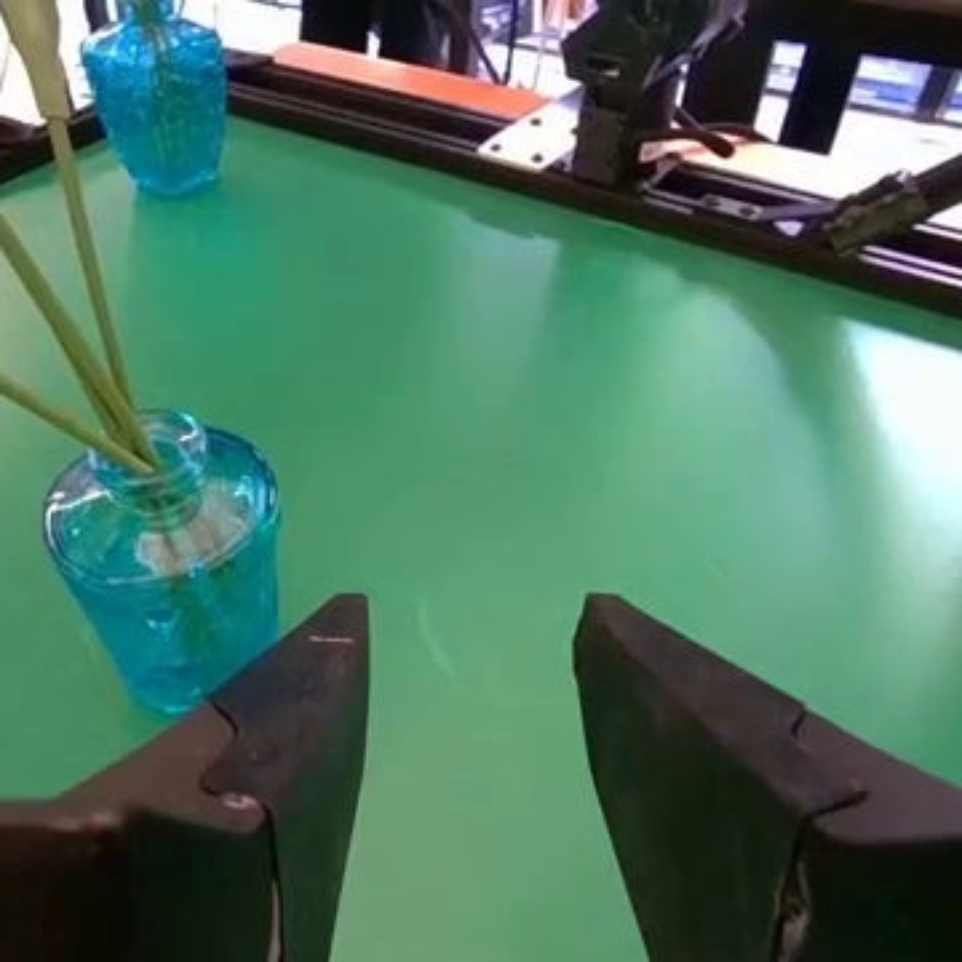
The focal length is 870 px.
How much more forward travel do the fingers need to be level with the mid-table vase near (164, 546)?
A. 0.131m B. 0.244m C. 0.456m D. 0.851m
A.
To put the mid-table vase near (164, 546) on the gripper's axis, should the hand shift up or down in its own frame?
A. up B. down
B.
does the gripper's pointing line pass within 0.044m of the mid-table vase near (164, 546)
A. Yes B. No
B.
